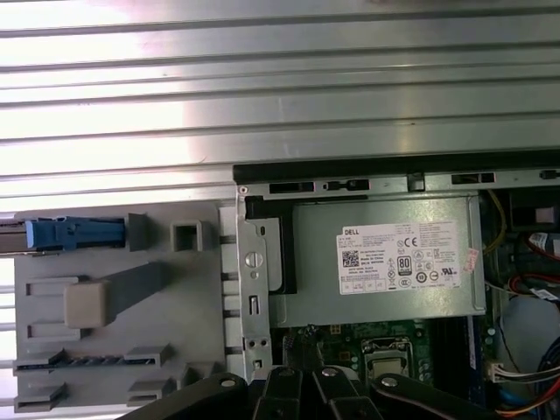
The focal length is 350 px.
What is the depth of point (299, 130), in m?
0.379
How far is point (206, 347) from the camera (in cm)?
36.5
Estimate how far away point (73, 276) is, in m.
0.359
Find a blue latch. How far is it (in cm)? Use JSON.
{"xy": [66, 234], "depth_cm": 23.8}
